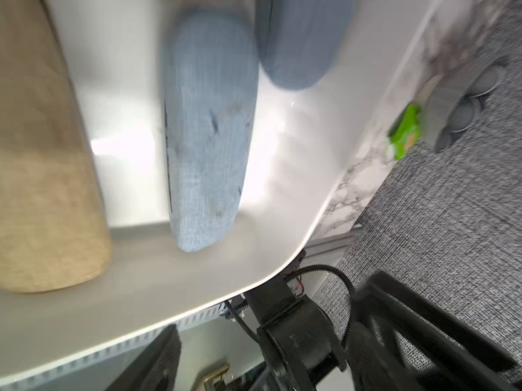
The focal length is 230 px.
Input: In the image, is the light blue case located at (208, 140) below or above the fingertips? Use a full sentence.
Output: In the image, the light blue case located at (208, 140) is above the fingertips.
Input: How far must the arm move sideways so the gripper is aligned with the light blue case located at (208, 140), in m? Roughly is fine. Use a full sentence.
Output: The horizontal offset in the image from the tool tip to the light blue case located at (208, 140) is 0.03 meters left.
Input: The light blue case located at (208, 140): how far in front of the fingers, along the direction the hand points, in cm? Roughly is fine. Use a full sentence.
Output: Counting only the direction the gripper points, the light blue case located at (208, 140) is ahead of the jaw tips by 8 centimeters.
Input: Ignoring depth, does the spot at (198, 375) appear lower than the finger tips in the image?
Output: Yes.
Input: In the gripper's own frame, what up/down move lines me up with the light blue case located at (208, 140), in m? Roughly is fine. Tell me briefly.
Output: It's 0.06 meters up in the gripper's frame.
